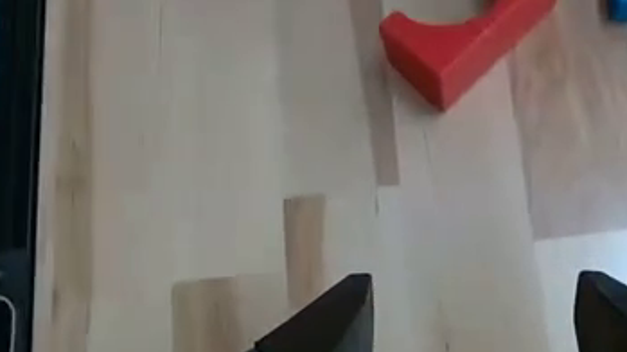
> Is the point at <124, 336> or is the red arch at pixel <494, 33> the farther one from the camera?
The point at <124, 336>.
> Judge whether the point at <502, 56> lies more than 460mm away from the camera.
No.
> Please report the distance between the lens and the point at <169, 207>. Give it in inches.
9.0in.
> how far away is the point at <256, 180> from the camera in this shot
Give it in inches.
8.8in.
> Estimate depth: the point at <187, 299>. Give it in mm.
218mm.
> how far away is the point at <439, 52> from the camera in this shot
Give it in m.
0.185m.
